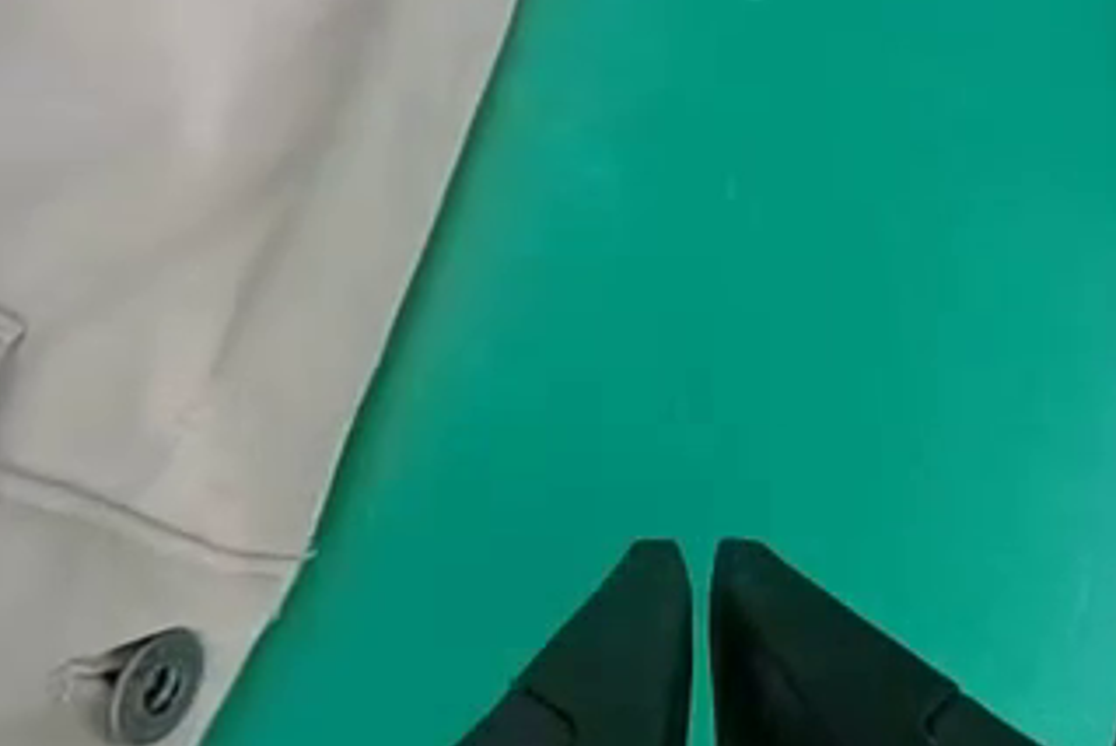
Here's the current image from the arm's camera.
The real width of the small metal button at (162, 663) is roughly 0.6 inches.
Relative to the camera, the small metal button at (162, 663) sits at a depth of 7.5 inches.
